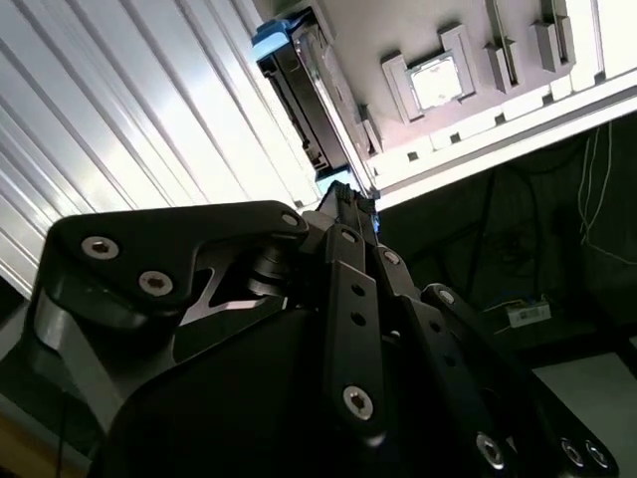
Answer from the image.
Comparing the spot at pixel column 554, row 309 and the spot at pixel column 304, row 25, the smaller distance from the camera belongs to the spot at pixel column 304, row 25.
The range from the camera to the spot at pixel column 55, row 38 is 0.326 m.
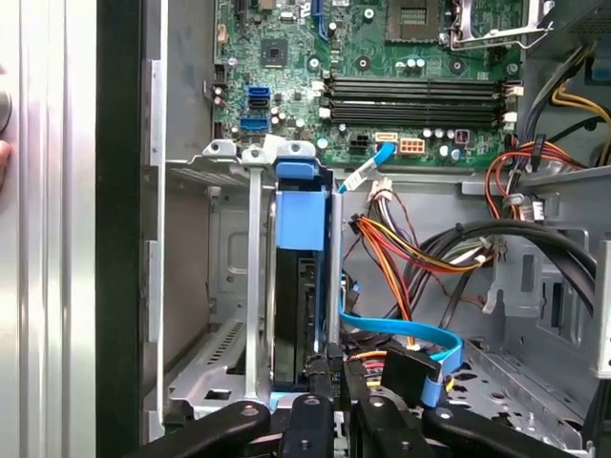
Comparing the spot at pixel column 543, row 406 and the spot at pixel column 605, row 133, the smaller distance from the camera belongs to the spot at pixel column 543, row 406.
The range from the camera to the spot at pixel column 597, row 212 is 0.214 m.
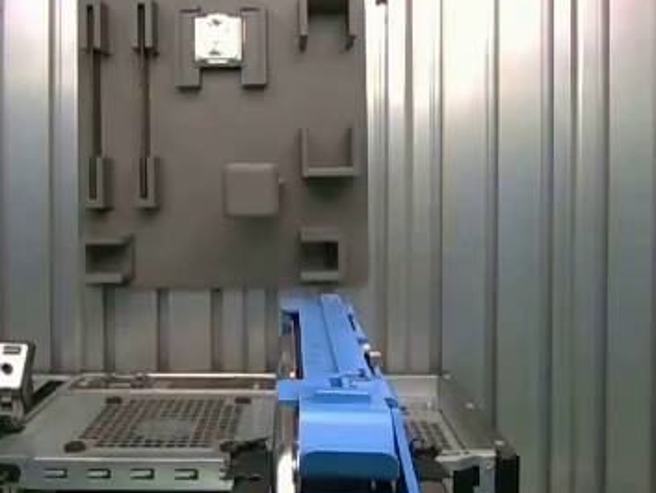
Comparing the spot at pixel column 91, row 138 and the spot at pixel column 341, row 400, the smaller distance from the camera belongs to the spot at pixel column 341, row 400.
The range from the camera to the spot at pixel column 612, row 376 is 0.552 m.
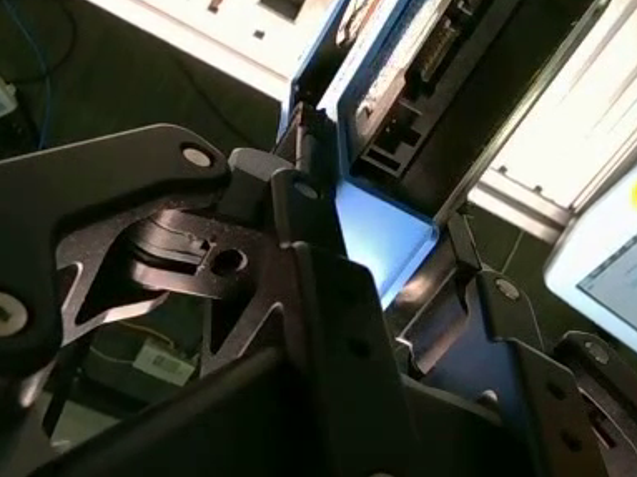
Comparing the spot at pixel column 132, row 100 and the spot at pixel column 356, row 133, the smaller distance from the camera belongs to the spot at pixel column 356, row 133.
The range from the camera to the spot at pixel column 365, row 368 is 0.082 m.
